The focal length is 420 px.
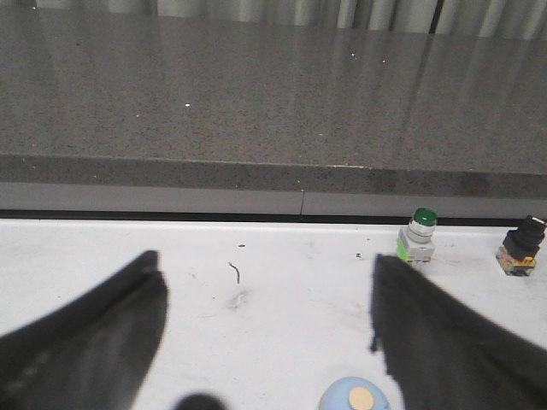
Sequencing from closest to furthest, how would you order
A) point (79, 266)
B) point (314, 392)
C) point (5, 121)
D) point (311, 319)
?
point (314, 392), point (311, 319), point (79, 266), point (5, 121)

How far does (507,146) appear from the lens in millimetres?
582

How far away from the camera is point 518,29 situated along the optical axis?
3.576 feet

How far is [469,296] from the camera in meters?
0.48

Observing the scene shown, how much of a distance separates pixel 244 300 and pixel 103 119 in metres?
0.30

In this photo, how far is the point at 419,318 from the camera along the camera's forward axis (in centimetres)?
9.0

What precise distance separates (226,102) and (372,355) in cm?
39.9

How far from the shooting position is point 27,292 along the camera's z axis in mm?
436

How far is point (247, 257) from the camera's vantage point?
1.649ft

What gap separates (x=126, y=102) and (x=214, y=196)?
0.20 meters

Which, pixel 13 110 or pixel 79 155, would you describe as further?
pixel 13 110

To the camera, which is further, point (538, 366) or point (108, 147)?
point (108, 147)

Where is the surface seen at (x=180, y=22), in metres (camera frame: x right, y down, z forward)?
(-0.212, -0.371, 0.956)

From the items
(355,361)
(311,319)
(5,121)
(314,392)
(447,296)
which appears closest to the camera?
(447,296)

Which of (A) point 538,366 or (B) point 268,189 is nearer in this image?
(A) point 538,366

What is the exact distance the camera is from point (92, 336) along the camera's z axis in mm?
77

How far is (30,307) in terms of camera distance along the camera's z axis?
1.382 feet

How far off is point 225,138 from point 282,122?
0.10 m

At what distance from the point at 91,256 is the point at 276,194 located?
0.23 metres

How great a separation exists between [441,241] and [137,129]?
422 millimetres

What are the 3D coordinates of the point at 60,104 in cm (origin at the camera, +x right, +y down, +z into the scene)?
(-29.2, -11.1, 57.8)

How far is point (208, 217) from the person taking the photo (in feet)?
1.82

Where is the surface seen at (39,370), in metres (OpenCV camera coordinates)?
(-0.035, 0.028, 0.064)
